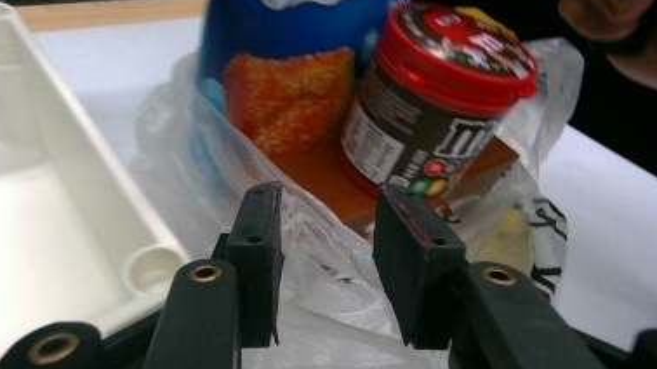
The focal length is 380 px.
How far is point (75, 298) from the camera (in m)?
0.176
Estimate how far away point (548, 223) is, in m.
0.254
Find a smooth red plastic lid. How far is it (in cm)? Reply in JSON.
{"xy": [449, 56], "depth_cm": 13.9}
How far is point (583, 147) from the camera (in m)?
0.376
